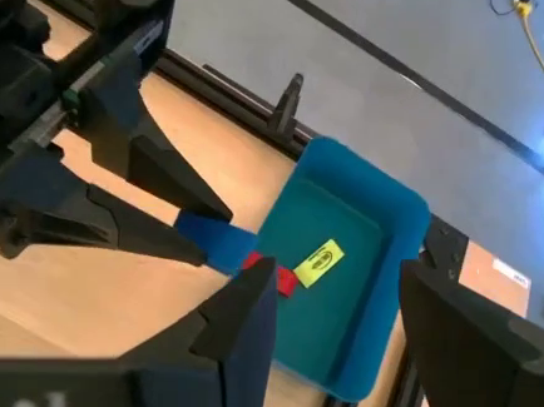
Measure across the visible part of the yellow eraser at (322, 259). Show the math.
Actual size ≈ 5.0 cm
Edge pixels: (299, 280), (338, 246)
Size in pixels = sqrt((338 - 299)^2 + (280 - 246)^2) = 52 px
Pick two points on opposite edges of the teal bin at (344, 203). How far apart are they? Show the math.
Actual size ≈ 19.0 cm
Edge pixels: (294, 372), (367, 161)
Size in pixels = sqrt((367 - 294)^2 + (372 - 161)^2) = 223 px
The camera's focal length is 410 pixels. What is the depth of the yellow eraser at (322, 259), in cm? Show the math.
Depth = focal length * actual size / size in pixels = 410 * 5.0 / 52 = 39.4 cm
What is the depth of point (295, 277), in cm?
36.4
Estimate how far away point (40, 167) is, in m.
0.138
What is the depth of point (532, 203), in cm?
178.6
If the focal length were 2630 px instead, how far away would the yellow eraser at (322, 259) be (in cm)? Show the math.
Depth = focal length * actual size / size in pixels = 2630 * 5.0 / 52 = 252.9 cm
